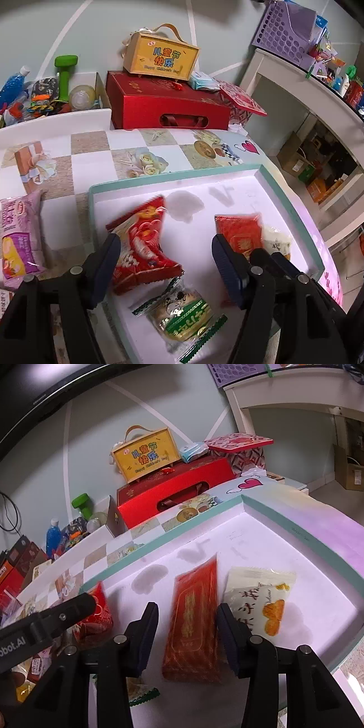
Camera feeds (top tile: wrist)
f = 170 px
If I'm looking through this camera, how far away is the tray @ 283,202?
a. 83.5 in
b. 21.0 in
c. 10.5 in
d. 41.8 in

c.

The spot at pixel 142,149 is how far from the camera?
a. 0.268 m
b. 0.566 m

a.

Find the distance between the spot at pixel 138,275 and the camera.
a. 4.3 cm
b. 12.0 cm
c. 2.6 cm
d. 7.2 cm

b.

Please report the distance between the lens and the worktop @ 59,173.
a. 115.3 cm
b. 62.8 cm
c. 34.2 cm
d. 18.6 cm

d.

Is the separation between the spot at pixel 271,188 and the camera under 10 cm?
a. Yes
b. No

b.

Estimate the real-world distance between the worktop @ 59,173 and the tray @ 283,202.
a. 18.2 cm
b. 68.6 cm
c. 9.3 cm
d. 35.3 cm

d.

